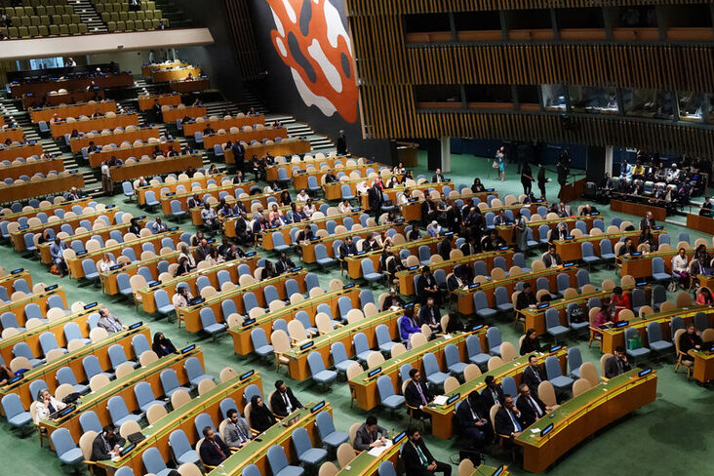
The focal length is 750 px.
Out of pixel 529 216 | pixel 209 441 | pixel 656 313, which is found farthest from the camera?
pixel 529 216

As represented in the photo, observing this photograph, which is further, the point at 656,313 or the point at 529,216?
the point at 529,216

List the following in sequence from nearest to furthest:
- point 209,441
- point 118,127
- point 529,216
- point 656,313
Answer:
point 209,441
point 656,313
point 529,216
point 118,127

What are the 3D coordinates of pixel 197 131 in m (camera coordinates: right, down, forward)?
(-5.41, -3.62, 26.39)

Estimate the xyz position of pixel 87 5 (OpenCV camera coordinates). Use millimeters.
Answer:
(-10823, -9342, 31691)

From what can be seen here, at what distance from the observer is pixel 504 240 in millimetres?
17741

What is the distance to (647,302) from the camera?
13.4 meters

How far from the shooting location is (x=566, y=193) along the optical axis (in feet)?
73.1

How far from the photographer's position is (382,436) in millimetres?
9406

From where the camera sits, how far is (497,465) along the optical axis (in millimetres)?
9731

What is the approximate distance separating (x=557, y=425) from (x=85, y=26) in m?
24.9

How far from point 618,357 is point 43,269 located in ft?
40.8

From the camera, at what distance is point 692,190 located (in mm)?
21483

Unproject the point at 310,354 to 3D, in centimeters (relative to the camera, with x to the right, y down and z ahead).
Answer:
(-71, 181, 1169)

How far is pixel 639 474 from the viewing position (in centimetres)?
937

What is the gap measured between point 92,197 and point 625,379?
16.4 metres

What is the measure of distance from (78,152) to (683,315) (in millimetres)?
19008

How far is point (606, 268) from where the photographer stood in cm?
1665

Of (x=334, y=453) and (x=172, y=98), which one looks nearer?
(x=334, y=453)

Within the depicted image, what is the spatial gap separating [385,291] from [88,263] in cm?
619

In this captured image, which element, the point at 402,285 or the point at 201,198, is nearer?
the point at 402,285

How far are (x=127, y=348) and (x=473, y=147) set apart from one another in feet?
65.8

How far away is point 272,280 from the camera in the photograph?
14.5 metres
